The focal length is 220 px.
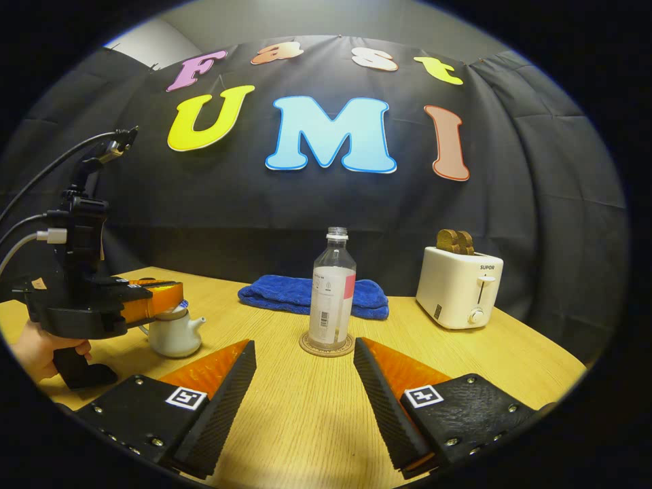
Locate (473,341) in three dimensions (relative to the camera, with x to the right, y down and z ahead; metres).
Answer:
(0.272, 0.191, 0.280)

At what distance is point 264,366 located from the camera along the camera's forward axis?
0.223m

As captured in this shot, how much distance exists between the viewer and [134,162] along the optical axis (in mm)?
516

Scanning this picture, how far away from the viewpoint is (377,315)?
1.283ft

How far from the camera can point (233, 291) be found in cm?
49.8

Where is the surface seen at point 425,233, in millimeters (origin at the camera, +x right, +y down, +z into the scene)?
(268, -35, 533)

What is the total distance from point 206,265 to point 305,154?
18.28 inches

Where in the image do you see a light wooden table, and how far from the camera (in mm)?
[302,407], 155 mm

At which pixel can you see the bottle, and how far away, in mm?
[332, 288], 258 mm

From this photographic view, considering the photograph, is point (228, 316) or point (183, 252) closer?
point (228, 316)

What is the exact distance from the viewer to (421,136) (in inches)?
20.25

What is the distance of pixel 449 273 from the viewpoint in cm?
34.4

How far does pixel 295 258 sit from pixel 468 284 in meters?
0.409

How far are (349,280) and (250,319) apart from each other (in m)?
0.218

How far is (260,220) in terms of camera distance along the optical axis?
1.764ft

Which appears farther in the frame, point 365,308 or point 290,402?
point 365,308

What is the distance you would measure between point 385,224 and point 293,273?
0.914 ft

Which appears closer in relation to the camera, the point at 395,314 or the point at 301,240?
the point at 395,314

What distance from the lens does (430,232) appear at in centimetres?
53.3
